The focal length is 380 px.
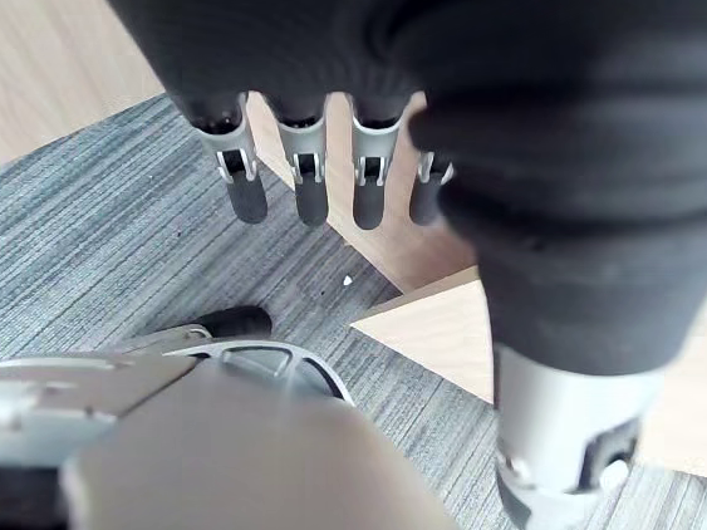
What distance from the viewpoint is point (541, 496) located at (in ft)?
0.213

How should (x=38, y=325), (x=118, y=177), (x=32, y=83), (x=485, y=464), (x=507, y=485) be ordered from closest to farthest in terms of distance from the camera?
1. (x=507, y=485)
2. (x=32, y=83)
3. (x=38, y=325)
4. (x=118, y=177)
5. (x=485, y=464)

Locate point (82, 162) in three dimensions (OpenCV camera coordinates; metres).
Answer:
(-0.388, -0.146, 0.559)

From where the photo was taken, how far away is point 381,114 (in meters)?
0.125

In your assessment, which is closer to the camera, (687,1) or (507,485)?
(687,1)

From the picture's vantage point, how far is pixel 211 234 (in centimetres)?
58.9

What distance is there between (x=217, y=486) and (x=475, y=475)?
0.669m

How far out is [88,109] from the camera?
1.629ft

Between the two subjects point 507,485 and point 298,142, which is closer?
point 507,485

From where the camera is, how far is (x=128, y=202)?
0.565 metres

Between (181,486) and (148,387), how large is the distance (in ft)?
0.166

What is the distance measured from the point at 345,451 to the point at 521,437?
5.4 cm

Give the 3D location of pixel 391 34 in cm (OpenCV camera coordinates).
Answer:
(0.5, -3.2, 5.6)

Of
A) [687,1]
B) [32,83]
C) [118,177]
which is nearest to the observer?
[687,1]

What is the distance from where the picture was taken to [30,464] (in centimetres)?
7.8

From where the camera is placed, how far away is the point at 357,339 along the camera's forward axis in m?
0.616

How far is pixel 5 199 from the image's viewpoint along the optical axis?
1.708 feet

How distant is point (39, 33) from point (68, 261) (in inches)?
10.90

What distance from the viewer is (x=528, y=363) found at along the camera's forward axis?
58 millimetres

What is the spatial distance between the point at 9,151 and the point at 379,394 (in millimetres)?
591

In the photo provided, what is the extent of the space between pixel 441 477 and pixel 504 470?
62.4 cm

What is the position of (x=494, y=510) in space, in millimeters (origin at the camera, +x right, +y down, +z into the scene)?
(235, 409, 613)

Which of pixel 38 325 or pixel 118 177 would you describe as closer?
pixel 38 325
